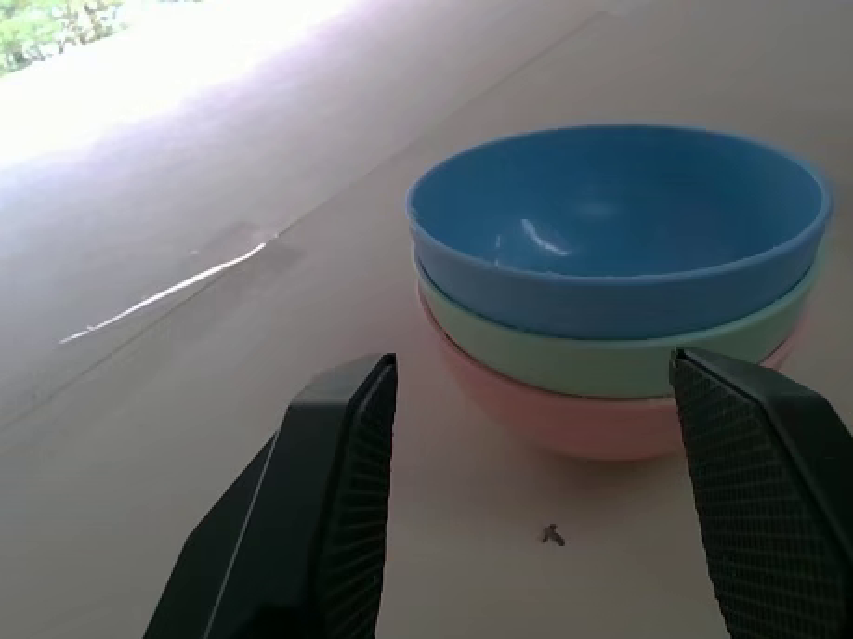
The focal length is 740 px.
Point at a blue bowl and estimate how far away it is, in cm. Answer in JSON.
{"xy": [593, 233], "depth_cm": 28.6}
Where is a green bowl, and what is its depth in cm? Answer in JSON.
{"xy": [599, 368], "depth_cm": 19.7}
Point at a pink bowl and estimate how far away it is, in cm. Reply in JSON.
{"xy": [565, 424], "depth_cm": 21.1}
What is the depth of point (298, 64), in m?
0.571
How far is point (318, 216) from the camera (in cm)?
38.8
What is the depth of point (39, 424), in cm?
28.2
